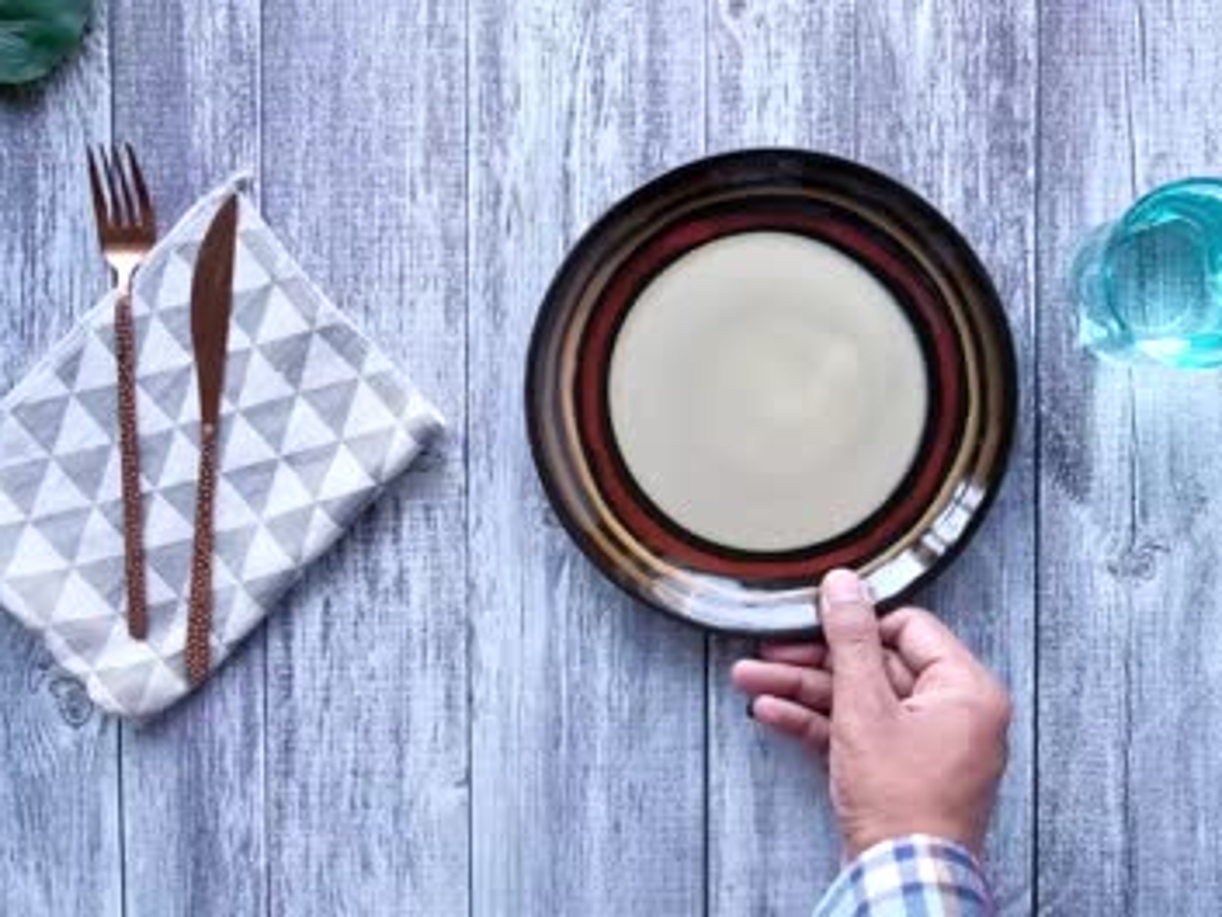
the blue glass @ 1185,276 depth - 1.058 m.
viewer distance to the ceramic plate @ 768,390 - 1.063 m.
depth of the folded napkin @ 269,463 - 1.075 m.
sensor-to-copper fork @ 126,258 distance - 1.077 m.
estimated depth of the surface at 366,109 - 1.084 m.
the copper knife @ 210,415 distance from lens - 1.068 m.
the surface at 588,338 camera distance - 1.064 m.
